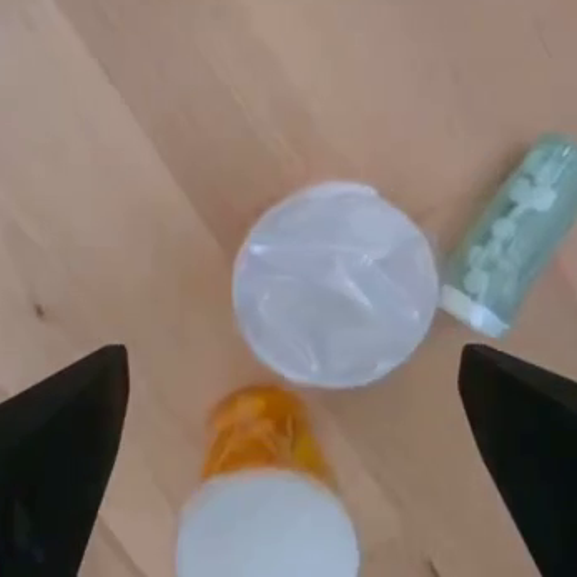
[request] Suppose a toss meant for the green-tinted bottle @ (516,228) hit the wide white cap @ (333,305) instead. Did it go wide to the left or right of the target, as seen by the camera?
[reply] left
[request] In a sideways sweep starting at the far left edge of the camera view, does the gripper line up with the green-tinted bottle @ (516,228) after or before its current spot?
[reply] after
